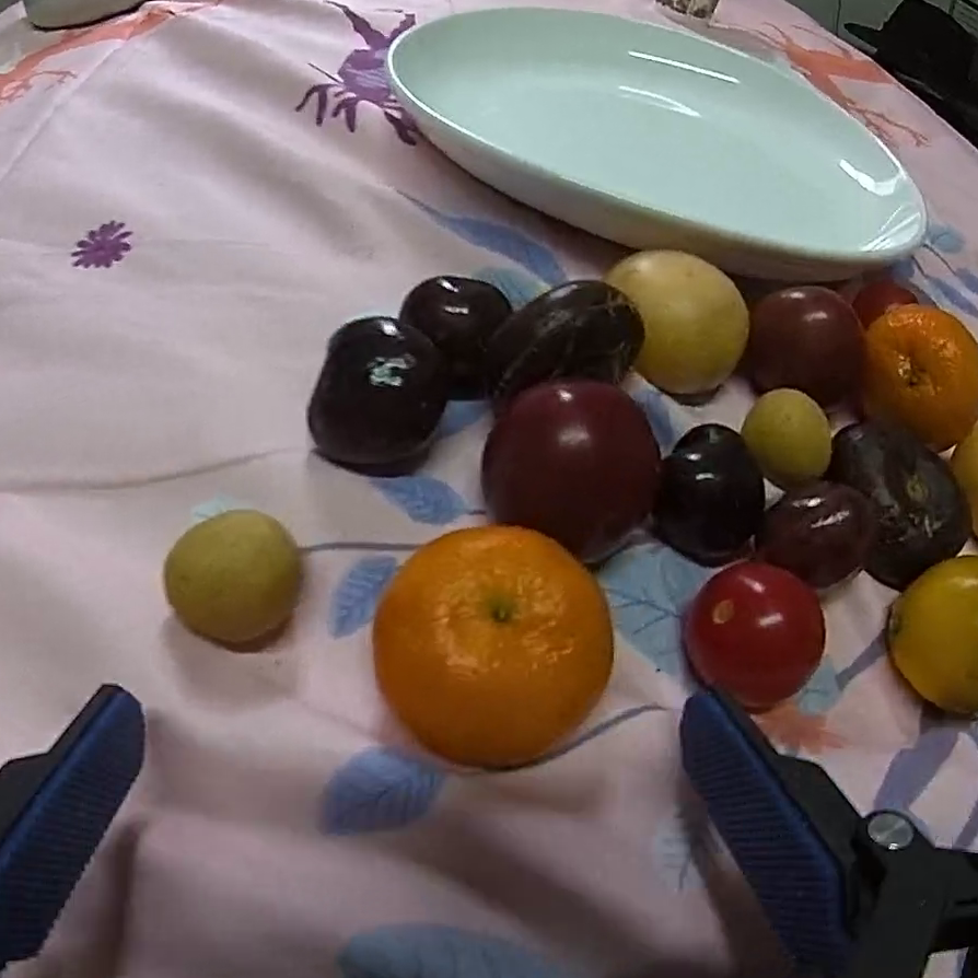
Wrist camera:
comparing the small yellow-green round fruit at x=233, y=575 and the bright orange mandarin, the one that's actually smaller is the small yellow-green round fruit.
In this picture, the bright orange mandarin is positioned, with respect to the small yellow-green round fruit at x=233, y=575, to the right.
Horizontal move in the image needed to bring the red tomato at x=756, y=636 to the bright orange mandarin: left.
